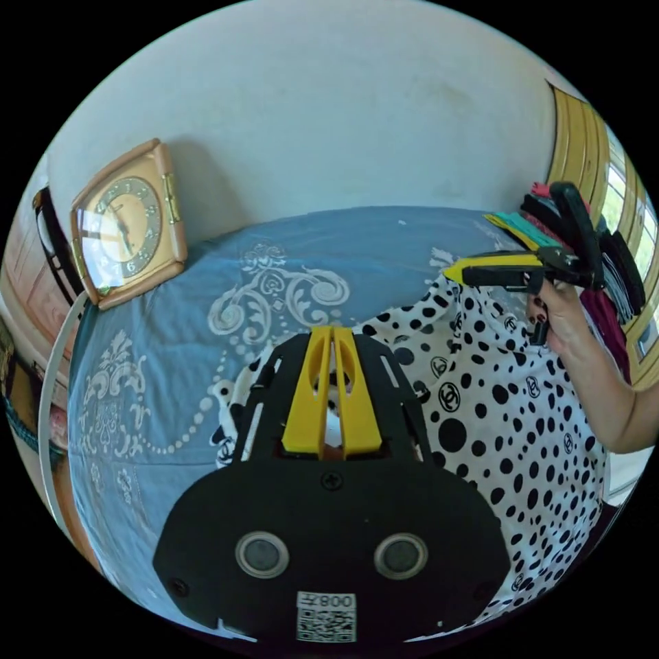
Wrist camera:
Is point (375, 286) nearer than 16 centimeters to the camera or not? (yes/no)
No.
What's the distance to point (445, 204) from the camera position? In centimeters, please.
73.2 centimeters.
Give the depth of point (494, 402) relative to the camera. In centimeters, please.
23.5 centimeters.
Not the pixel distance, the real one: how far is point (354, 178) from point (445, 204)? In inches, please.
20.5 inches.
